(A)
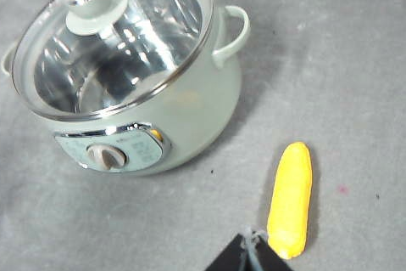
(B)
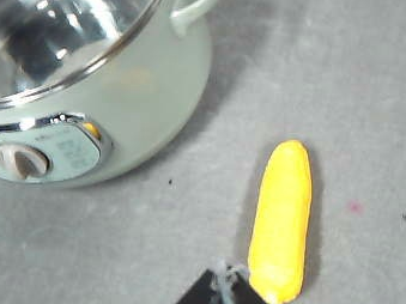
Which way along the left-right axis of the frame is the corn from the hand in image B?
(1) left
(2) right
(2) right
